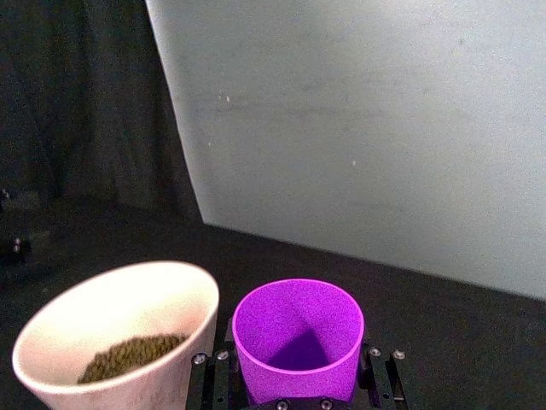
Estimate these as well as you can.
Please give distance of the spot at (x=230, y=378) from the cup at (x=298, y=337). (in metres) 0.047m
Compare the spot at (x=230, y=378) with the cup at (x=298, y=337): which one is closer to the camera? the spot at (x=230, y=378)
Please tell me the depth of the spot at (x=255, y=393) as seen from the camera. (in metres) 0.126m
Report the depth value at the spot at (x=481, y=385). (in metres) 0.252m
